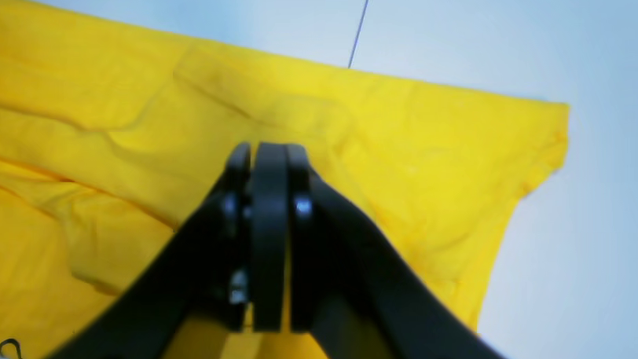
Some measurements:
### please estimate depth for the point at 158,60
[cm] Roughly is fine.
Approximately 28 cm.

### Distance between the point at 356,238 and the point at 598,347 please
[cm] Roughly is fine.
Roughly 22 cm in a straight line.

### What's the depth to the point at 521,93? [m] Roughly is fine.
Estimated at 0.28 m.

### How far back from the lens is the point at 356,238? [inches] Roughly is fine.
It's 3 in away.

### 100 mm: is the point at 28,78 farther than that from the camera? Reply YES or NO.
YES

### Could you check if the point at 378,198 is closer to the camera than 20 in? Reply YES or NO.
YES

